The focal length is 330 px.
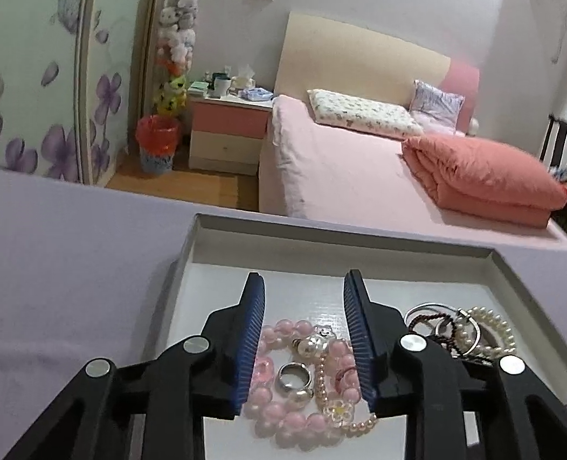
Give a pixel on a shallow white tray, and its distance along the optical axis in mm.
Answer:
[348,236], 302 mm

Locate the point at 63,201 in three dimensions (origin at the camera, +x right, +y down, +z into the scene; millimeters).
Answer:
(-237, -25, 300)

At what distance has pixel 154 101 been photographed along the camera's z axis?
72.34 inches

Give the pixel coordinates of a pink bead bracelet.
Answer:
[289,419]

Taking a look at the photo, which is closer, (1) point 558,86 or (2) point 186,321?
(2) point 186,321

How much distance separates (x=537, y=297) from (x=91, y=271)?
1.557 ft

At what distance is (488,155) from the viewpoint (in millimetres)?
1132

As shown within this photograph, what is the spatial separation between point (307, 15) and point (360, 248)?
1930mm

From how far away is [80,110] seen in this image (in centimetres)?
117.4

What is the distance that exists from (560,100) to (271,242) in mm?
3329

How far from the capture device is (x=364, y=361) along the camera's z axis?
3.27 inches

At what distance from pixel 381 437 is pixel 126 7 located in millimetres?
1894

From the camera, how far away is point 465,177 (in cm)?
107.0

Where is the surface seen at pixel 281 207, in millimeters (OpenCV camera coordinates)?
(-8, -77, 1124)

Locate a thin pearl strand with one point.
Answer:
(359, 424)

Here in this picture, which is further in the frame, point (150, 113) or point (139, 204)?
point (150, 113)

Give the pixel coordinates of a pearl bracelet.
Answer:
(488,325)

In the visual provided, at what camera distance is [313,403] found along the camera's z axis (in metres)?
0.18

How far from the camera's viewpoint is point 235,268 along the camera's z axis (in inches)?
10.99

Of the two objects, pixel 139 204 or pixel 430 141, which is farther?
pixel 430 141

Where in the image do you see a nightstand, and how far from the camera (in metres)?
[227, 128], 1.807 metres

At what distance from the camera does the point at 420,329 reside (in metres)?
0.25

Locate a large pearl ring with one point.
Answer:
[308, 346]
